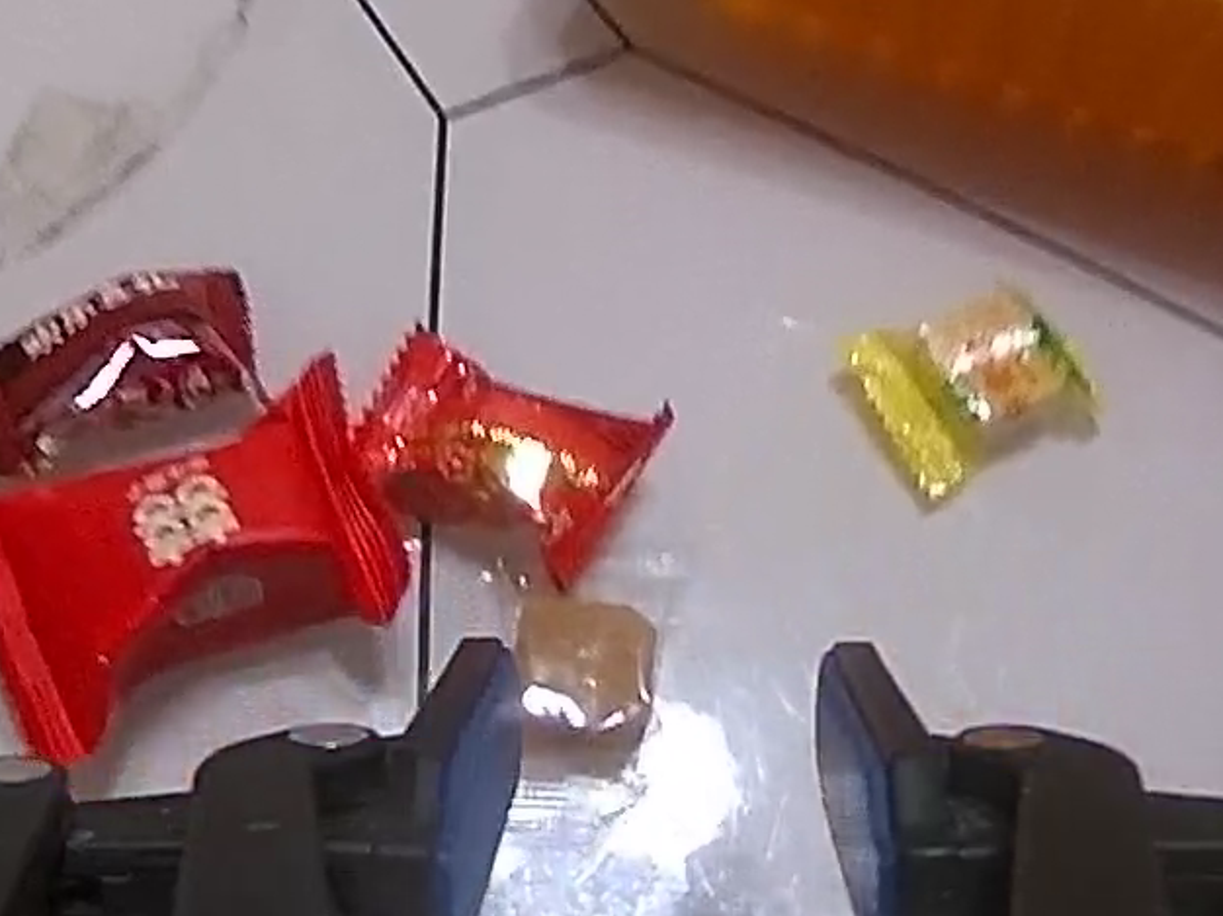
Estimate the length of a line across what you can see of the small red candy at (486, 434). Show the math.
True size ≈ 4.4 cm
Edge pixels: (381, 382), (619, 500)
Size in pixels = √((619 − 381)² + (500 − 382)²) = 266 px
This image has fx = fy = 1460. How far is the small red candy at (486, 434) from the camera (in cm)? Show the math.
Depth = focal length × true size / size in pixels = 1460 × 4.4 / 266 = 24.2 cm
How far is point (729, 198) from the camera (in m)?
0.284
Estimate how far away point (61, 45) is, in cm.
28.2
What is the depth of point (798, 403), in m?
0.259
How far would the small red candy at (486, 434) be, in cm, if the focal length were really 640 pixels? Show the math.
Depth = focal length × true size / size in pixels = 640 × 4.4 / 266 = 10.6 cm
